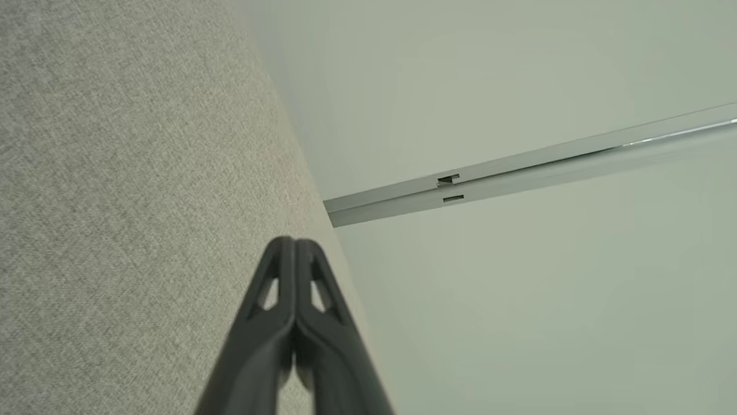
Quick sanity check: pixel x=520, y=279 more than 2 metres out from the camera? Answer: no
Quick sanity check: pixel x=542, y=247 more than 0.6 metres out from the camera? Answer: yes
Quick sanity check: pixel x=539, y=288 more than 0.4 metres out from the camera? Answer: yes
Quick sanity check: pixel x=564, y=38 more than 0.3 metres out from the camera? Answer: yes
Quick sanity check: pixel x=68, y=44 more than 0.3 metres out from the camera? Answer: no
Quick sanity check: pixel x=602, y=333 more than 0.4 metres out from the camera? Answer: yes
